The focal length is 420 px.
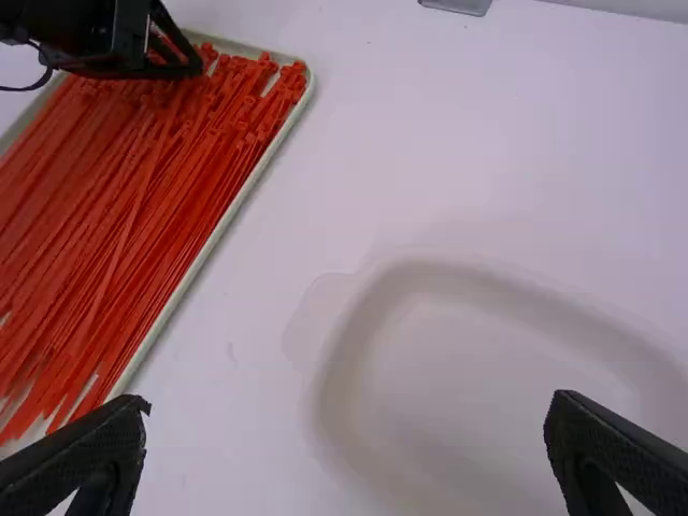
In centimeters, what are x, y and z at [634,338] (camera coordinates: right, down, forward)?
(15.3, 4.0, 22.1)

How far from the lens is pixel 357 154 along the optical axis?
1.097 feet

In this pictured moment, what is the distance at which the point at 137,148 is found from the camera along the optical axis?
359 millimetres

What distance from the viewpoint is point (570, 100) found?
32.2 cm

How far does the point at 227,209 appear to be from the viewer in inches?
12.63

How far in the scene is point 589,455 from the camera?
79mm

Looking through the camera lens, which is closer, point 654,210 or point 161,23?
point 654,210

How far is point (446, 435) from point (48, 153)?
16.09 inches

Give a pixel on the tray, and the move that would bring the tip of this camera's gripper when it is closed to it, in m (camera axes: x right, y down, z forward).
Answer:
(260,167), offset (-0.067, -0.110, 0.236)

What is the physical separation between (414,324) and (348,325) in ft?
0.17

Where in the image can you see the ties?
(109, 216)

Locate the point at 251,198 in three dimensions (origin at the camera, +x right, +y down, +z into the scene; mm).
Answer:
(-75, -51, 334)

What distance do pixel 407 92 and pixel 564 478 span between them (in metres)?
0.32

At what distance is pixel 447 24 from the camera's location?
0.38 m

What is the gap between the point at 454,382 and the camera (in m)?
0.26

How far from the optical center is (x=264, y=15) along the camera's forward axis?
419 mm

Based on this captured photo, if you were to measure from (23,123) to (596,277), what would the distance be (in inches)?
20.22

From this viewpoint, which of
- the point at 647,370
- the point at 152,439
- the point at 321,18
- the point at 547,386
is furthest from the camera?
the point at 321,18

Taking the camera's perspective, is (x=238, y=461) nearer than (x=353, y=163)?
Yes
